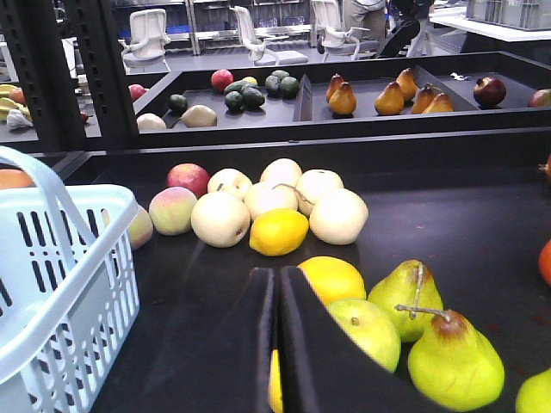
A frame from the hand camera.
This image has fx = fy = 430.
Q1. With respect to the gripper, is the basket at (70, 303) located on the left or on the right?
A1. Left for the basket at (70, 303).

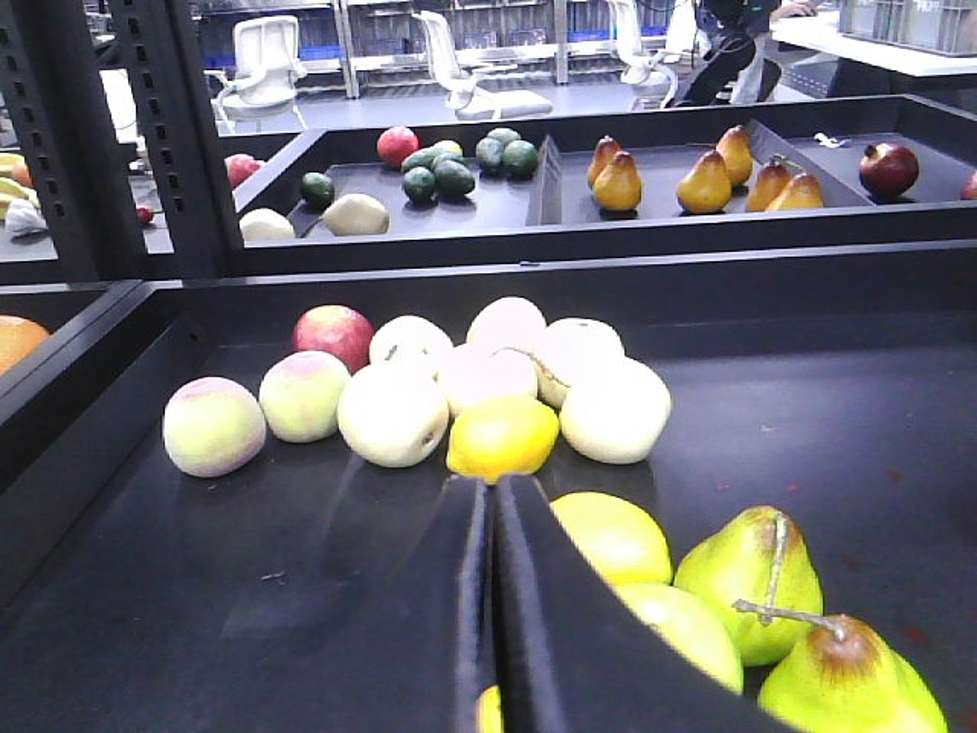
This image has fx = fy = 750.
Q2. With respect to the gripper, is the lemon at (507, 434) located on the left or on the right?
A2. Right for the lemon at (507, 434).

